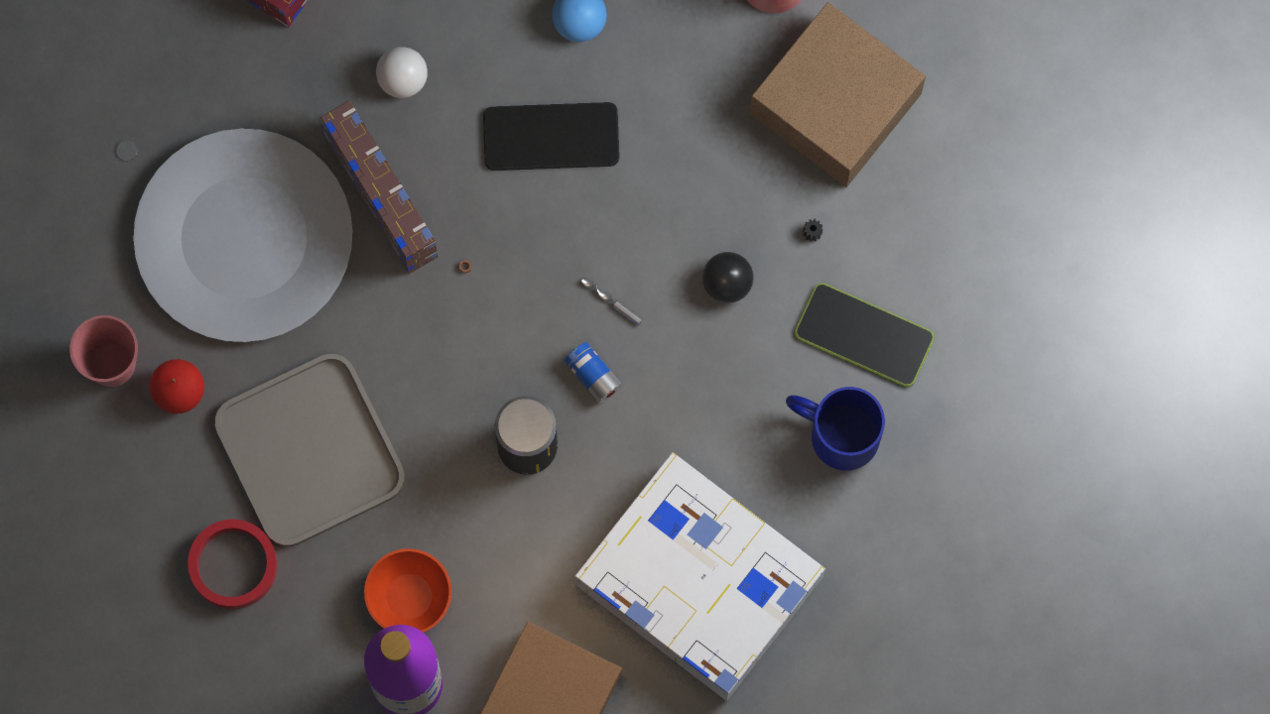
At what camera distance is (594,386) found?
528.5cm

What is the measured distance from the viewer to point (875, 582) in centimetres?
527.4

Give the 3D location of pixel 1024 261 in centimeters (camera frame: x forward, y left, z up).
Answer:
(534.5, -43.1, 10.6)

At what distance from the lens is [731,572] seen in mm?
5210

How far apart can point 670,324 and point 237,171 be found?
0.51m

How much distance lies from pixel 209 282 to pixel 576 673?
60.2cm

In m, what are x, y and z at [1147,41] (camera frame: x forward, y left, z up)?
(5.395, -0.572, 0.353)

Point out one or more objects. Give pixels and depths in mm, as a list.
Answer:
- ball (578, 19): 5337 mm

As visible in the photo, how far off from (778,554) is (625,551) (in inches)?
6.49

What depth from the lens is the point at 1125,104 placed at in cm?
538.1

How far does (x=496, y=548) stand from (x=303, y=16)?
0.64 m

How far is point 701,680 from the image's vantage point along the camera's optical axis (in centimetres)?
523.9

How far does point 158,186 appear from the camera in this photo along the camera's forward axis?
5.34m

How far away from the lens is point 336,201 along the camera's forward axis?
17.514 feet

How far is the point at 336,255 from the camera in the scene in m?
5.33
